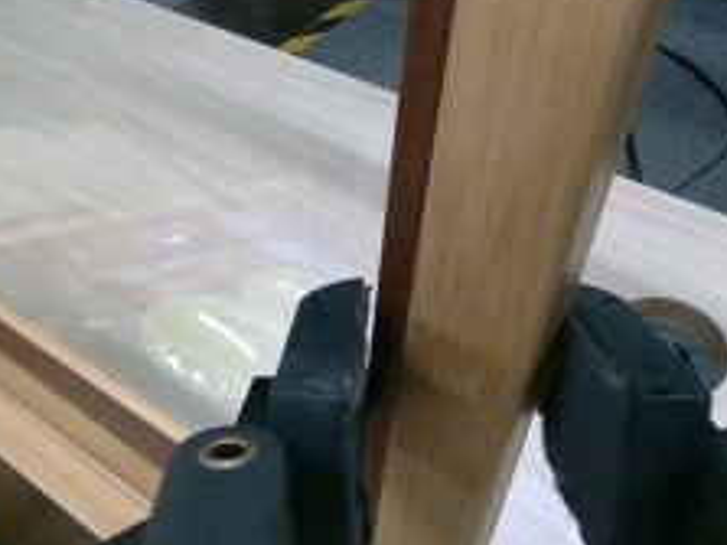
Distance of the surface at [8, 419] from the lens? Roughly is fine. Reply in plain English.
From the lens, the surface at [8, 419] is about 20 cm away.
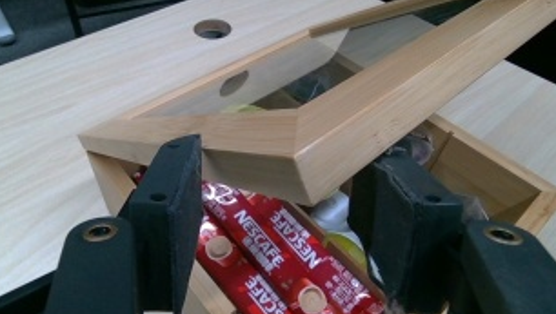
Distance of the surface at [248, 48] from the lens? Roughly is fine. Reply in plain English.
From the lens, the surface at [248, 48] is about 49 cm away.
